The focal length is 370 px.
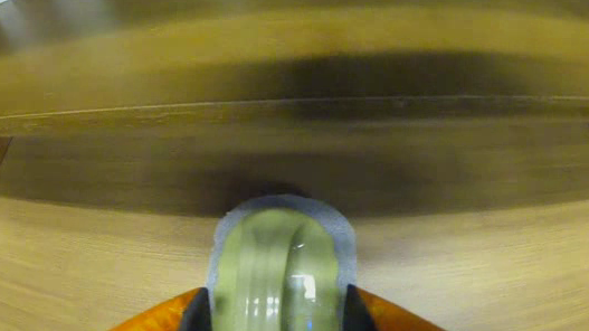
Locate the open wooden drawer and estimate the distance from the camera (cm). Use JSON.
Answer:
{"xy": [512, 272], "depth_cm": 16.4}

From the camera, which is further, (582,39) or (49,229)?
(49,229)

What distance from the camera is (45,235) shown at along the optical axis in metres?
0.206

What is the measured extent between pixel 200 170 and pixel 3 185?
0.603 ft

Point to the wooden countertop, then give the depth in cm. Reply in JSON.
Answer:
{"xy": [343, 15], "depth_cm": 11.6}

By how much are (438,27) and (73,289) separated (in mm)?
245

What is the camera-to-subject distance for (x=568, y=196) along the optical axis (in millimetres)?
179

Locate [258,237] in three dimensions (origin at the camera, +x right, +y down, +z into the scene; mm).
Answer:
(-15, 34, 148)

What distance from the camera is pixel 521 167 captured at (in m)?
0.194

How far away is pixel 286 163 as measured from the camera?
0.214 m

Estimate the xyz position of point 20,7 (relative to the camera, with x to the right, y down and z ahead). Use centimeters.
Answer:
(-18.2, -11.9, 17.0)

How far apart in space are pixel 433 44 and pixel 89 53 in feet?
0.410

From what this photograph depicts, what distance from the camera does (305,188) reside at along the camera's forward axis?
0.671ft

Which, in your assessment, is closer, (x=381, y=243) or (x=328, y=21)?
(x=328, y=21)

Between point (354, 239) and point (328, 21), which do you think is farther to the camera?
point (354, 239)

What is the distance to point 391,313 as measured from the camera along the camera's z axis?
115mm

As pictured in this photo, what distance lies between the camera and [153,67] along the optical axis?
11.0 centimetres

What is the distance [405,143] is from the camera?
0.213 meters

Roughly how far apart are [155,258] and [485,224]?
185 mm
